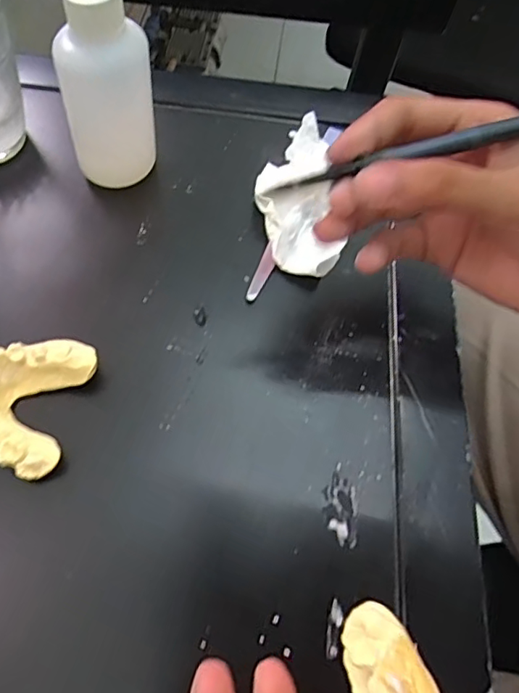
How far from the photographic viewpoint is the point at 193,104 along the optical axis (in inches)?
13.53

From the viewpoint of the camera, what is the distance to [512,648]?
0.47 m

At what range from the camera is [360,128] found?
0.678 feet

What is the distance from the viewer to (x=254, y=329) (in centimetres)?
28.4

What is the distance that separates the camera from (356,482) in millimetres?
260

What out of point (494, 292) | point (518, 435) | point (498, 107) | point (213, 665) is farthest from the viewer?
point (518, 435)

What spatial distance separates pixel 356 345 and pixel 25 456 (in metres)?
0.17

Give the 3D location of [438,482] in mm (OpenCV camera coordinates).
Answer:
(75, 56, 261)

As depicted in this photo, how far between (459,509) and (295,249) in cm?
14.2

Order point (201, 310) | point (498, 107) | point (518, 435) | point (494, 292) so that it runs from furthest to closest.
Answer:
point (518, 435) → point (201, 310) → point (494, 292) → point (498, 107)

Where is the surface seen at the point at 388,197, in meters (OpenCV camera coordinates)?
(0.046, -0.056, 0.201)

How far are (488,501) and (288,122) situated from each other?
0.35 m

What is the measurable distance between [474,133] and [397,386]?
12.1 centimetres

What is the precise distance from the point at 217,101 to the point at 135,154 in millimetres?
87

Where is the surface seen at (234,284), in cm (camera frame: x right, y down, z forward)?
(-1.5, -3.5, 29.3)

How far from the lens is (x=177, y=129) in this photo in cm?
33.3

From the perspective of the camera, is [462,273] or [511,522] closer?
[462,273]

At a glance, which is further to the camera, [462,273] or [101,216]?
[101,216]

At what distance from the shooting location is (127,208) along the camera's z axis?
30.3cm

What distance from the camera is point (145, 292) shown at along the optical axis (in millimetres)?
283

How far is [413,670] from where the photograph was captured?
137mm

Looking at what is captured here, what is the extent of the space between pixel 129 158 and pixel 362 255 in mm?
155

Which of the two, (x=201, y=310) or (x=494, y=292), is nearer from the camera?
(x=494, y=292)
